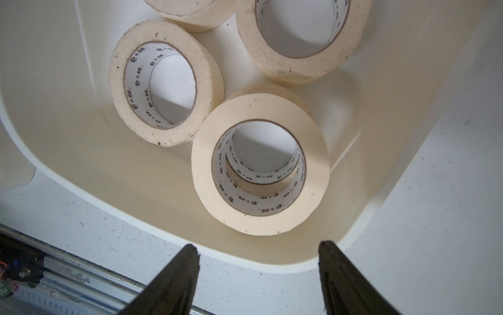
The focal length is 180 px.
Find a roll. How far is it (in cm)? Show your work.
Location: (154, 41)
Edges: (125, 124), (196, 40)
Size in pixels = sqrt((196 - 125)**2 + (124 - 40)**2) = 110 px
True size ~ 11.2 cm
Depth = focal length * true size / size in pixels = 180 * 11.2 / 110 = 18.3 cm
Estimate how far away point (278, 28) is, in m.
0.190
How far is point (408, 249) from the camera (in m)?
0.230
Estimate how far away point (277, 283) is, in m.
0.261
